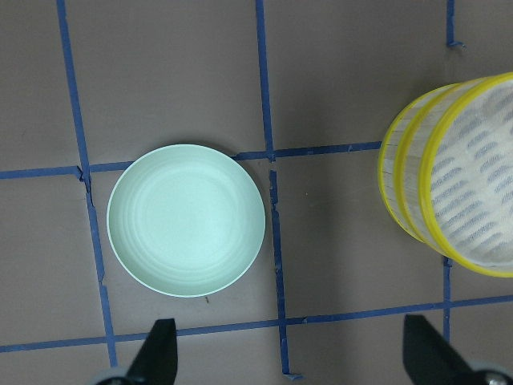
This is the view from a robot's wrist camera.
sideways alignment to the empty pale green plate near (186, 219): Left: 0.109 m.
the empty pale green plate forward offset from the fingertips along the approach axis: 0.334 m.
